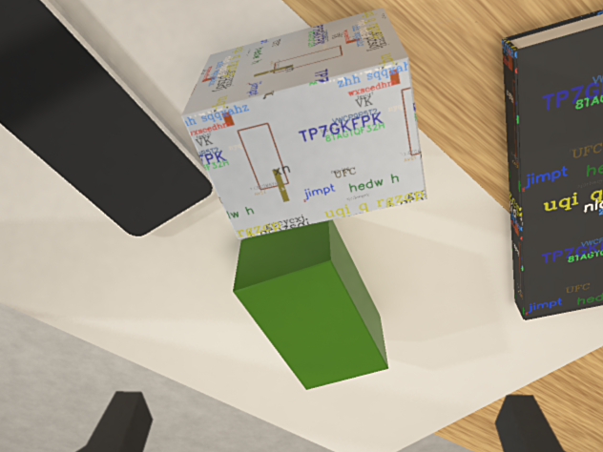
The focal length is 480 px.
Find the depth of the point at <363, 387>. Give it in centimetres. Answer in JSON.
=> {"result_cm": 42.6}
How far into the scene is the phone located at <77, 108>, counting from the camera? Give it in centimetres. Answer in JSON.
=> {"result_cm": 25.8}
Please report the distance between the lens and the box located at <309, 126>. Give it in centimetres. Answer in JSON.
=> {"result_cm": 19.1}
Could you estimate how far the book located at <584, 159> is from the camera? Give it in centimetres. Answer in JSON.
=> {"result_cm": 26.2}
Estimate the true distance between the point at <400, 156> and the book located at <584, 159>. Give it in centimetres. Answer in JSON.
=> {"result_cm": 13.2}
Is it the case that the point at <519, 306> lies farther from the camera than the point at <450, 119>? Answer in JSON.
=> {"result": true}
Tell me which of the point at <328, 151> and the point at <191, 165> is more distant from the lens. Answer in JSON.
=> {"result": "point at <191, 165>"}
